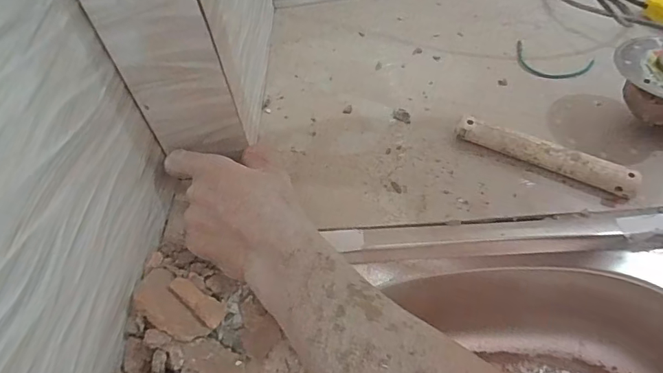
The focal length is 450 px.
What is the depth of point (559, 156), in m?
0.413
